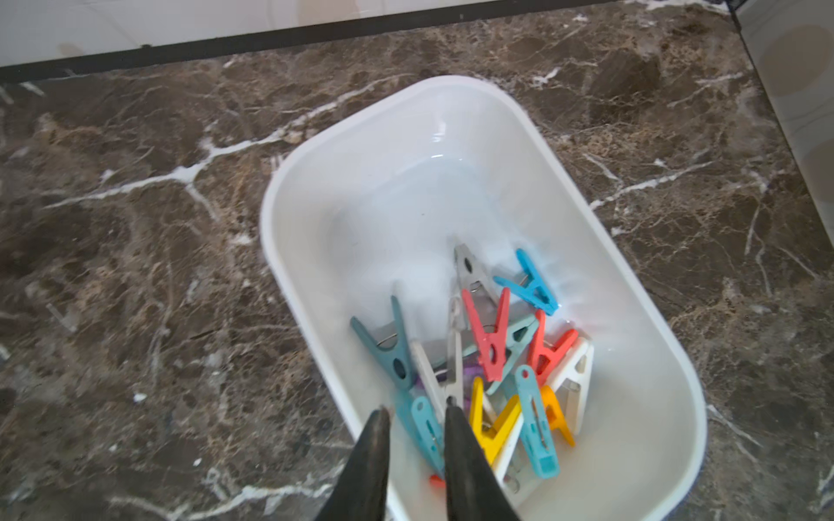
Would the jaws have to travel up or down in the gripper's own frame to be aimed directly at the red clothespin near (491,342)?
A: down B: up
A

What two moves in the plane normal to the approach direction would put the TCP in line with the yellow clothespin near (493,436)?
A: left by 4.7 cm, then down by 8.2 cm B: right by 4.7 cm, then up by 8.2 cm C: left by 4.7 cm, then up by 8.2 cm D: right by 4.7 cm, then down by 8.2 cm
D

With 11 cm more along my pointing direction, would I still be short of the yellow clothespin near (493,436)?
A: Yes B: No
B

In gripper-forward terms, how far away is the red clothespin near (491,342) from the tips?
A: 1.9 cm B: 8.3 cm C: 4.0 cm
B

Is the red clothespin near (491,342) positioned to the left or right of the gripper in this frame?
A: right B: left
A

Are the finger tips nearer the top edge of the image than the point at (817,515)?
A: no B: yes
B

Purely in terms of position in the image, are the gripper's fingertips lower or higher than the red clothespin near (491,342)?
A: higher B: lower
B

